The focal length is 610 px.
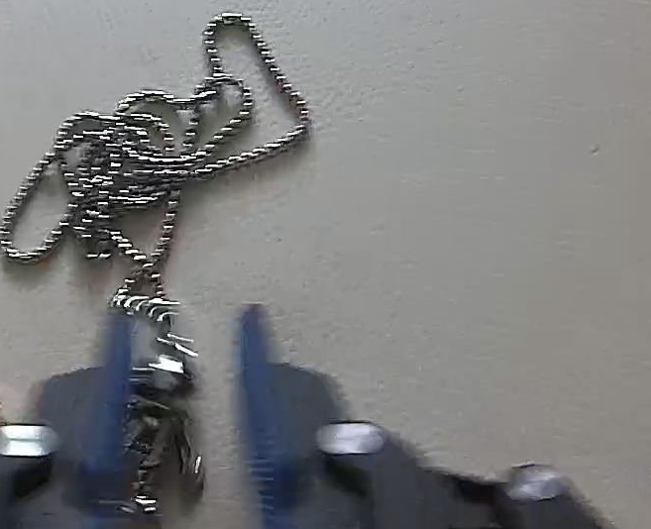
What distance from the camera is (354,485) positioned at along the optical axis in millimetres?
80

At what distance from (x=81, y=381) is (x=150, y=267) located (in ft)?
0.145

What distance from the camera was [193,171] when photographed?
139 mm

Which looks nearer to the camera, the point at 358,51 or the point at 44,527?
the point at 44,527

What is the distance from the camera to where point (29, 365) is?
125 mm

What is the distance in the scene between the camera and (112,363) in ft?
0.323

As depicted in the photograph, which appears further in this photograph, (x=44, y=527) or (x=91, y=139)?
(x=91, y=139)

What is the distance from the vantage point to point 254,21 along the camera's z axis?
0.495ft

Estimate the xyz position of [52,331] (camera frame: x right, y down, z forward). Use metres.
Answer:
(-0.061, 0.016, 0.128)

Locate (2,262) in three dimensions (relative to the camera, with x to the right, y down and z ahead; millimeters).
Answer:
(-76, 1, 131)

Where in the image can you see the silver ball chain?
[150, 142]

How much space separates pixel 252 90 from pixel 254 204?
0.099 ft

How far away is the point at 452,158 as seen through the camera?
0.474 feet

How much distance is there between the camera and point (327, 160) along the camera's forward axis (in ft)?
0.467

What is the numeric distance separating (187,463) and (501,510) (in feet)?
0.235

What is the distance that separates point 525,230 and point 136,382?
0.094m

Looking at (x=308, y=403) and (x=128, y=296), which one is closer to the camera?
(x=308, y=403)

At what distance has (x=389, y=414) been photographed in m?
0.129
